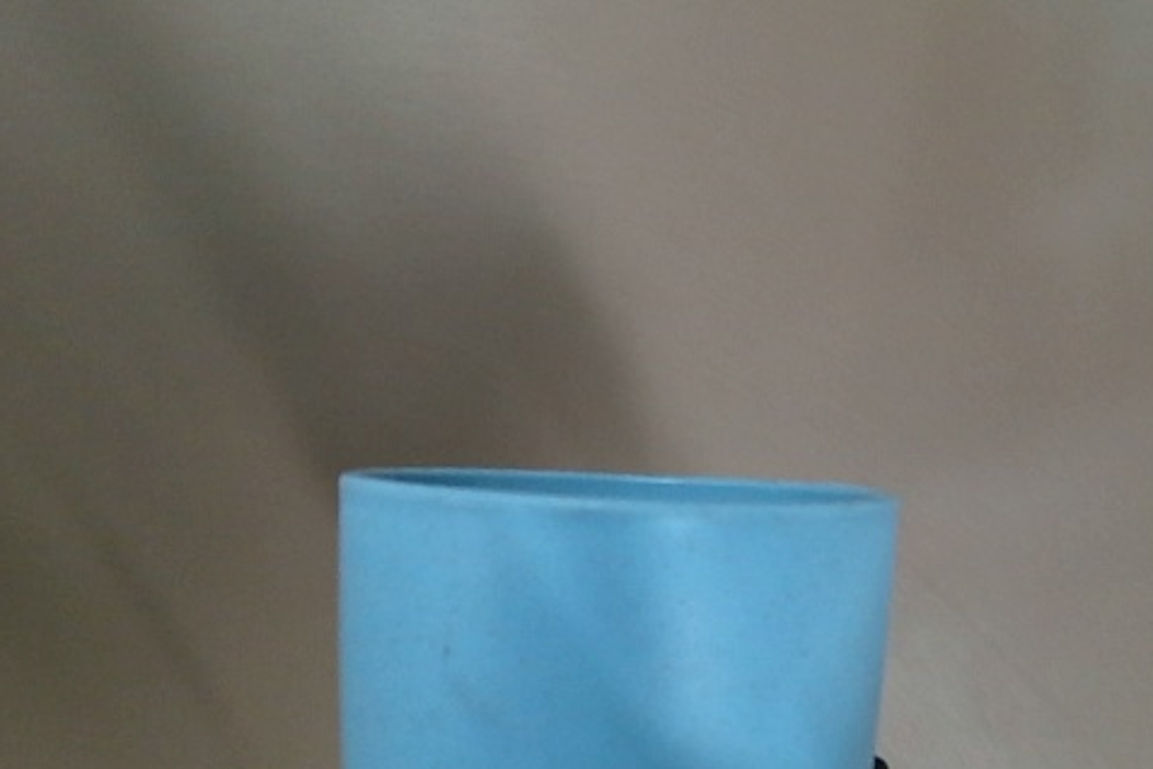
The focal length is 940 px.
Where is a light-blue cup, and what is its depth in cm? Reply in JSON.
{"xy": [612, 678], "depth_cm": 9.8}
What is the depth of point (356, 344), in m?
0.309
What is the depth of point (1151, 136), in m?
0.316
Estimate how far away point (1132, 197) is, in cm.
31.6
